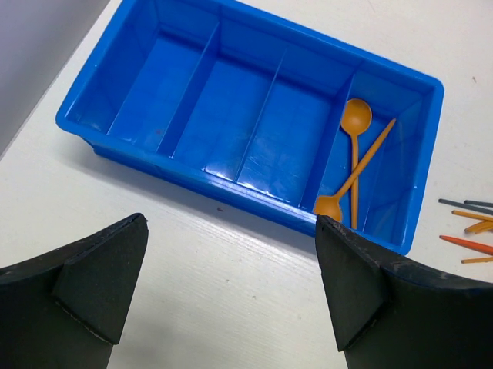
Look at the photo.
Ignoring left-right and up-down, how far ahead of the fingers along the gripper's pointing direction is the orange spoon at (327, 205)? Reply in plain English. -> Ignoring sideways offset, the orange spoon at (327, 205) is ahead of the fingertips along the tool axis by 11.9 cm.
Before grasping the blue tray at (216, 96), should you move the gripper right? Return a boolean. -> False
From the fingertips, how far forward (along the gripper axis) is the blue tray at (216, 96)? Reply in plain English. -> The approach depth from the fingertips to the blue tray at (216, 96) is about 24.6 cm.
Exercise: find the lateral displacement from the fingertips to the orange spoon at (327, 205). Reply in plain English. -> Lining my fingers up with the orange spoon at (327, 205) takes a sideways move of 10.3 cm right.
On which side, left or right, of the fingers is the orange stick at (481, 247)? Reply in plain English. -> From the hand's current position, the orange stick at (481, 247) is to the right.
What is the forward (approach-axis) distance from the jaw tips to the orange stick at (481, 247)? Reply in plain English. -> Ignoring sideways offset, the orange stick at (481, 247) is ahead of the fingertips along the tool axis by 9.3 cm.
